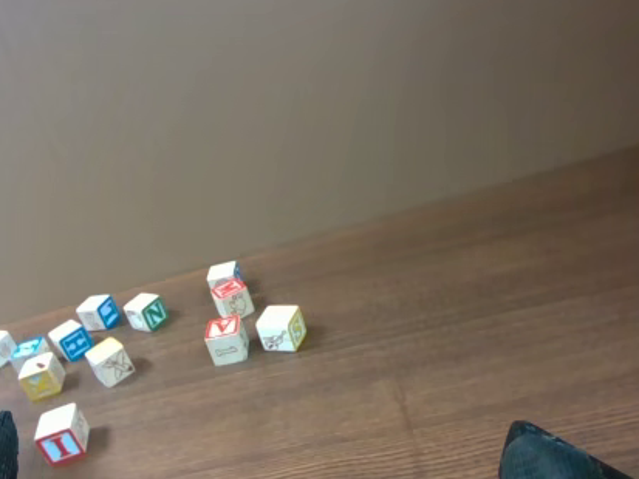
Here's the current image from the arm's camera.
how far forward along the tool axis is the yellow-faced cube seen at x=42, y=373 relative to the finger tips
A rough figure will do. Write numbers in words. Three hundred fifteen millimetres.
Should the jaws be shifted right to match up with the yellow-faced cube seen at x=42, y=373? No.
